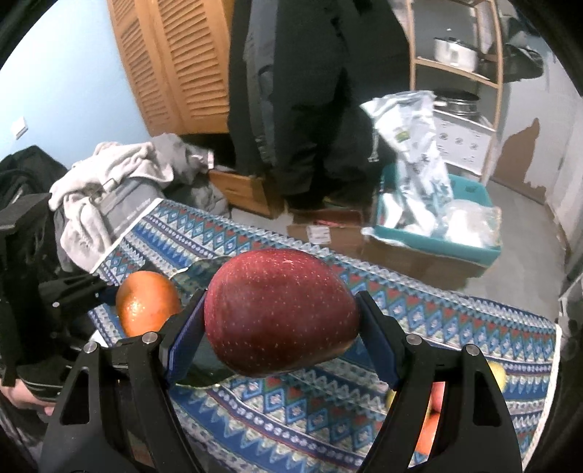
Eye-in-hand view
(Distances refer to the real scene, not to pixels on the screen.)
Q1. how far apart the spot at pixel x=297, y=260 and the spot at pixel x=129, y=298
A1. 12.5cm

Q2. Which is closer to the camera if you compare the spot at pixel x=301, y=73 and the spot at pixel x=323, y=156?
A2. The spot at pixel x=301, y=73

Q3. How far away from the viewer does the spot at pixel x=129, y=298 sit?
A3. 12.9cm

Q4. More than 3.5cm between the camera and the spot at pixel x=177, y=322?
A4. Yes

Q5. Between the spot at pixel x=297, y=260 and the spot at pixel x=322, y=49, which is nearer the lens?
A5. The spot at pixel x=297, y=260

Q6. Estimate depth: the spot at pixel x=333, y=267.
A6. 36.5cm

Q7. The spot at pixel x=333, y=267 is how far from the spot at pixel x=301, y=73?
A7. 41.3cm

